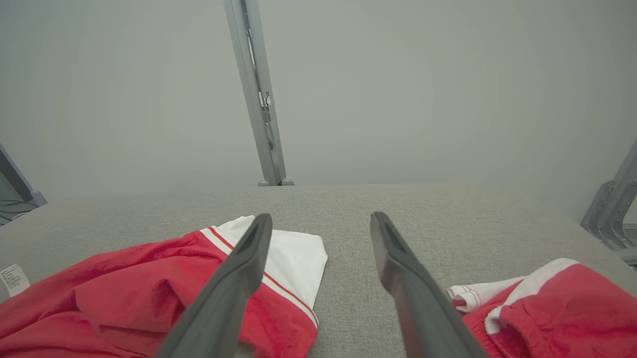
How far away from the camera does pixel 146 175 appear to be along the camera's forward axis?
2.745 ft

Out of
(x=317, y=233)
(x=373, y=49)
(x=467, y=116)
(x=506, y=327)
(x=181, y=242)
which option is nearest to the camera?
(x=506, y=327)

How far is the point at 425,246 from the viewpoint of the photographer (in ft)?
0.99

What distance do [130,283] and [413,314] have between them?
0.708 ft

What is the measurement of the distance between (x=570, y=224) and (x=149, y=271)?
50.9cm

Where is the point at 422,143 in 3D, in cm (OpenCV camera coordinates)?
(29.4, -15.5, 68.1)

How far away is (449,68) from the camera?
22.64 inches

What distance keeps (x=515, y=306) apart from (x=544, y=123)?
2.203 ft

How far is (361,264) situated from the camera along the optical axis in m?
0.28

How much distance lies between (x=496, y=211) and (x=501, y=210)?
1.0 centimetres

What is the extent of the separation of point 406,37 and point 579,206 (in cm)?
73.5

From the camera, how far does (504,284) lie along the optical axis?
225 mm

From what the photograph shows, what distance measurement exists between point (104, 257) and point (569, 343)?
0.41 meters

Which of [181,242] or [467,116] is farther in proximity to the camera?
[467,116]

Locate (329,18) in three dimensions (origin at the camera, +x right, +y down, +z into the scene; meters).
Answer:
(0.027, -0.416, 0.552)

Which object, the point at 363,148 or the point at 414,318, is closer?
the point at 414,318

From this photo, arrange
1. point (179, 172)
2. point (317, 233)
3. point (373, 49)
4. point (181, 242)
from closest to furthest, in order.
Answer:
1. point (181, 242)
2. point (317, 233)
3. point (373, 49)
4. point (179, 172)

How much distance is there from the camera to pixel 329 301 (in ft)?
0.80

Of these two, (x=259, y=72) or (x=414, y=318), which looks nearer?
(x=414, y=318)

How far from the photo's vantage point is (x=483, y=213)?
14.13 inches

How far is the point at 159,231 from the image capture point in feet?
1.21

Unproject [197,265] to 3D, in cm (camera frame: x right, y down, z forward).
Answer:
(-10.3, 5.7, 20.9)

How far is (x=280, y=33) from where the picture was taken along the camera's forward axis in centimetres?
58.0
